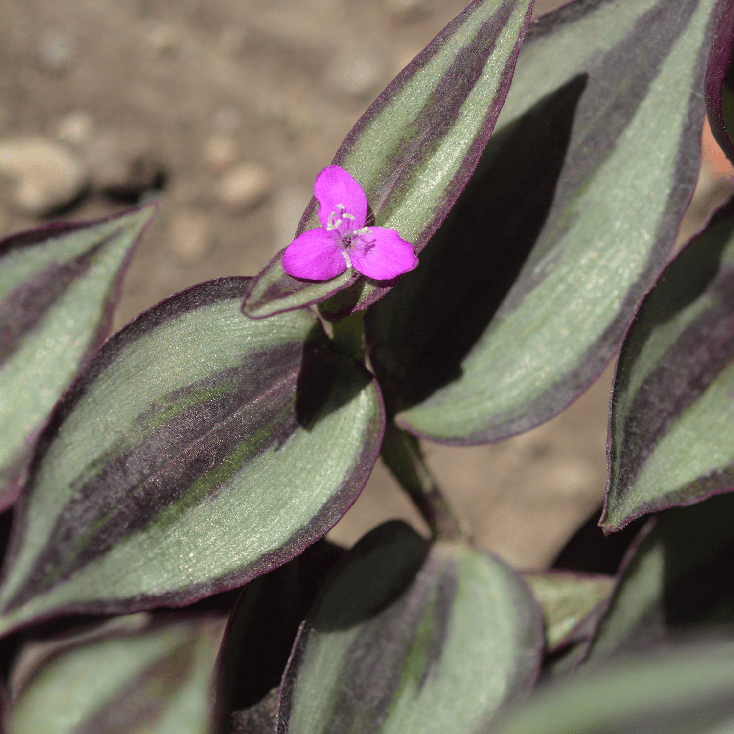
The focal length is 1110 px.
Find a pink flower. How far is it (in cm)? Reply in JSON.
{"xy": [346, 236], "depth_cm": 11.6}
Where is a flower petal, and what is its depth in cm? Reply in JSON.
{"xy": [382, 254], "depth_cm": 11.5}
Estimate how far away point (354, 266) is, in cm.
11.5
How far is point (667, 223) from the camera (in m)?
0.132
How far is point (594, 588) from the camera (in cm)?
15.9
